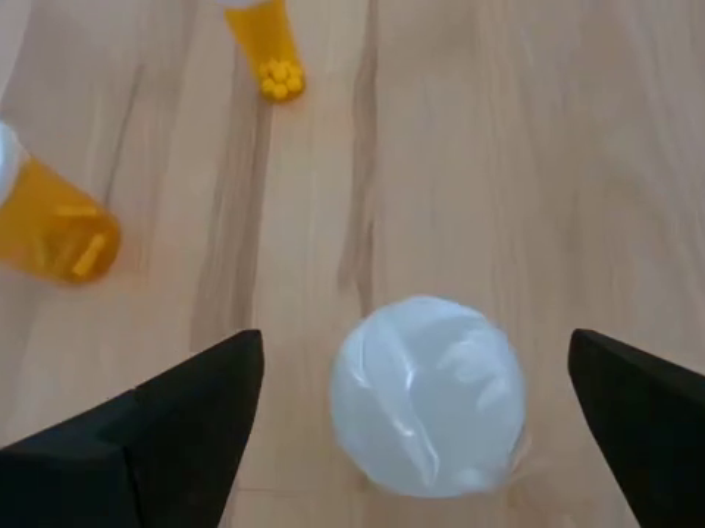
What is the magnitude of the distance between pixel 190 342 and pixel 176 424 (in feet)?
0.402

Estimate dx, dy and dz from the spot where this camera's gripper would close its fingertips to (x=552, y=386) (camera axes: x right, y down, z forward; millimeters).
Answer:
(56, 24, 55)

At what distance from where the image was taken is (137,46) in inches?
9.56

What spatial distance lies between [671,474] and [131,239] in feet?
0.660

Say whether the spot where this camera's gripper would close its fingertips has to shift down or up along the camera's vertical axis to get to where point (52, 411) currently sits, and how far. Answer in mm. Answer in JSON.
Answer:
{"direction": "down", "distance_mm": 38}

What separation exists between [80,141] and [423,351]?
202mm

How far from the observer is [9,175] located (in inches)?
5.83

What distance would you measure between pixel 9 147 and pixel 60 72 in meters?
0.119

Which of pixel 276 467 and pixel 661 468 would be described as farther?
pixel 276 467

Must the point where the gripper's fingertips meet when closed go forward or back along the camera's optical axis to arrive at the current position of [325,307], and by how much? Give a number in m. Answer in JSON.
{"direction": "forward", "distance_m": 0.076}

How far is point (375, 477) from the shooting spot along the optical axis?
0.103m

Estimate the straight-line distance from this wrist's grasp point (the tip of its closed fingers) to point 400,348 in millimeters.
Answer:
4

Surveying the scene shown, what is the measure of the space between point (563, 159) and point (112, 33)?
0.231m

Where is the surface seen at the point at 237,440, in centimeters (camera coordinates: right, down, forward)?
(-2.2, 3.4, 9.2)

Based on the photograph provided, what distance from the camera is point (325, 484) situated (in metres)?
0.163

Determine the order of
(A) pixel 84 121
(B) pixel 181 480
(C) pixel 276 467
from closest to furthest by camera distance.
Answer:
(B) pixel 181 480, (C) pixel 276 467, (A) pixel 84 121

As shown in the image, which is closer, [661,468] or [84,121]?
[661,468]

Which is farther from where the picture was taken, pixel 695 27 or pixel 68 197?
pixel 695 27

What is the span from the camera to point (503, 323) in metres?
0.173

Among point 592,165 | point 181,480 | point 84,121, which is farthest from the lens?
point 84,121

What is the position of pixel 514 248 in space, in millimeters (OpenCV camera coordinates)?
(63, -6, 182)

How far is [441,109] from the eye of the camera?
20.7 centimetres

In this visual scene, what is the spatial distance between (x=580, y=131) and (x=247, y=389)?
0.568ft

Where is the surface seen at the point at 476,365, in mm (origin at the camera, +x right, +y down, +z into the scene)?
(28, 23, 107)

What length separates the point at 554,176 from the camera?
19.0 cm

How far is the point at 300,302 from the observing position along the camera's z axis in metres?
0.186

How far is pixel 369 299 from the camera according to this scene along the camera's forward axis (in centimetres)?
18.3
